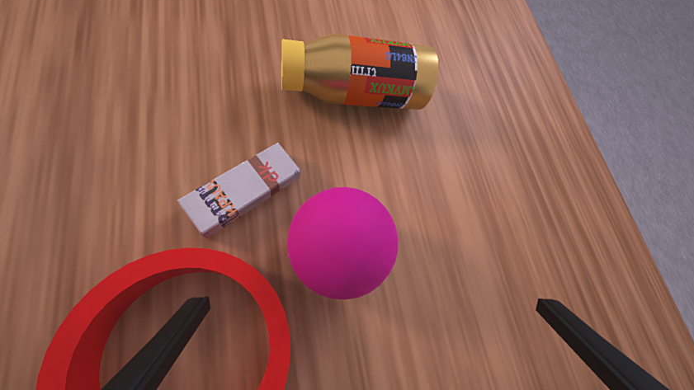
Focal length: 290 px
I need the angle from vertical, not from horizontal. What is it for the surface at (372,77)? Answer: 43°.
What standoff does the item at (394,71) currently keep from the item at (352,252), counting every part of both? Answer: 0.067 meters.
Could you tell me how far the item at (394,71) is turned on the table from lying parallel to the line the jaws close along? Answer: 5°.
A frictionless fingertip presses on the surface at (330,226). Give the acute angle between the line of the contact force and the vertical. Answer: 23°.
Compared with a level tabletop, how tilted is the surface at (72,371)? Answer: 90°.
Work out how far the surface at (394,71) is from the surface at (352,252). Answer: 0.122 meters.
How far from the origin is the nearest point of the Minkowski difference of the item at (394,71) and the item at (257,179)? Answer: 0.037 meters.
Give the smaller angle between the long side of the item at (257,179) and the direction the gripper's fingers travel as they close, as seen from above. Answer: 41°.
